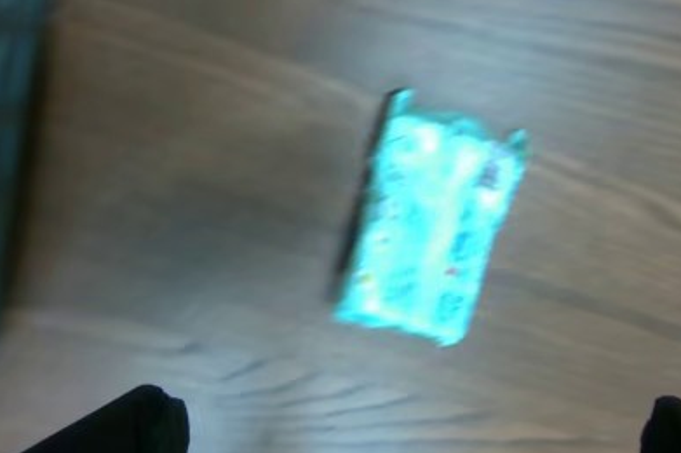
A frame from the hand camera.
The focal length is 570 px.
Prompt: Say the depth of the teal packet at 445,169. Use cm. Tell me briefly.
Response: The distance between the lens and the teal packet at 445,169 is 29.0 centimetres.

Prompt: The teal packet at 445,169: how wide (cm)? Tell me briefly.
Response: The real width of the teal packet at 445,169 is roughly 7.0 centimetres.

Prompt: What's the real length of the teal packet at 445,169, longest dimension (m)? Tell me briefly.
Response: In real life, the teal packet at 445,169 is about 0.117 metres long.

